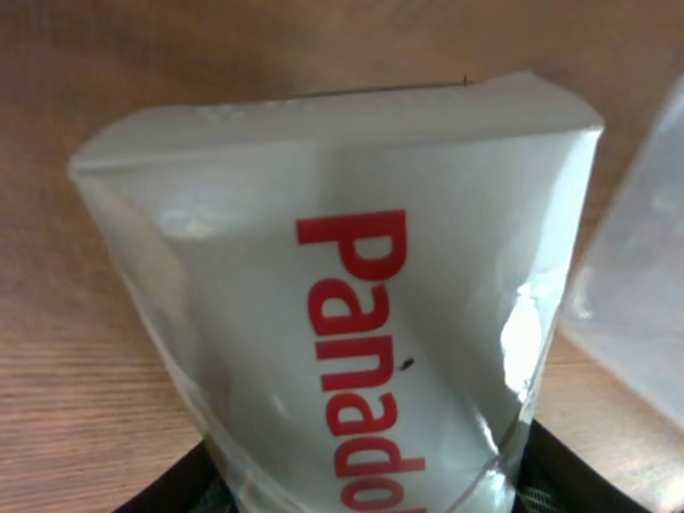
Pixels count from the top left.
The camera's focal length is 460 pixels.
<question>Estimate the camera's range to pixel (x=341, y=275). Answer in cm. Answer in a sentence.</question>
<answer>Its depth is about 5.2 cm.</answer>
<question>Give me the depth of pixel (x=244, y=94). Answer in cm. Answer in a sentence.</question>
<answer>It's 9.8 cm away.</answer>
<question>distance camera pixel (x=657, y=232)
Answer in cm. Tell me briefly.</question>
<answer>20.3 cm, roughly.</answer>
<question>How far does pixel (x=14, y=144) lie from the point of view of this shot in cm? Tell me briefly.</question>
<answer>Roughly 8.5 cm.</answer>
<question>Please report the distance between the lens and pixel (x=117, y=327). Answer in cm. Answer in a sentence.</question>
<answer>I'd estimate 10.8 cm.</answer>
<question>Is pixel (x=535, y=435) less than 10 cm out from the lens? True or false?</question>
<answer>True.</answer>
